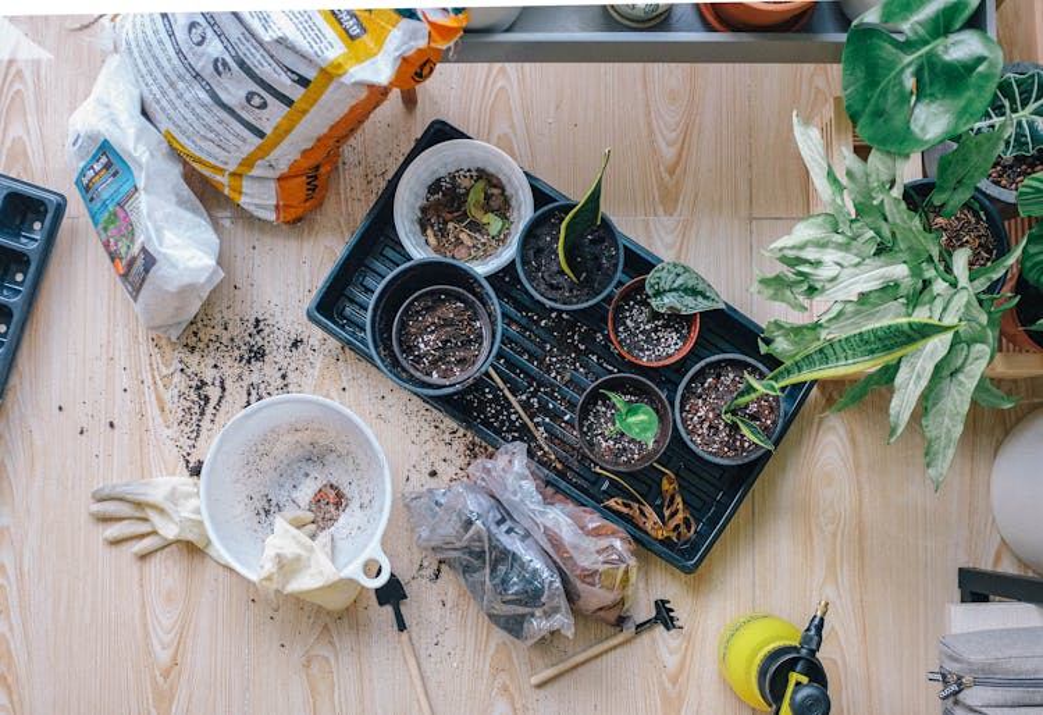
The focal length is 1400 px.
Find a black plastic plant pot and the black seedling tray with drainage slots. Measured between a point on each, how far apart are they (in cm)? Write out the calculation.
Black plastic plant pot: at (410, 294), depth ~ 156.3 cm
Black seedling tray with drainage slots: at (558, 372), depth ~ 158.5 cm
Gap in the image plane ~ 18.7 cm
Depth gap = 158.5 - 156.3 = 2.2 cm
Straight-line distance = sqrt(gap in the image plane**2 + depth gap**2) = sqrt(18.7**2 + 2.2**2) = 18.8 cm
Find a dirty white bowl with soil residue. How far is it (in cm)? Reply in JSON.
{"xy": [291, 479], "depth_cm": 161.7}
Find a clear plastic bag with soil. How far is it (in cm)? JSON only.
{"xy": [492, 559], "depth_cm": 154.0}
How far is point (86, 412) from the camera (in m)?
1.628
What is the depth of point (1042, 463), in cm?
152.3
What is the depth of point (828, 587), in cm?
160.8
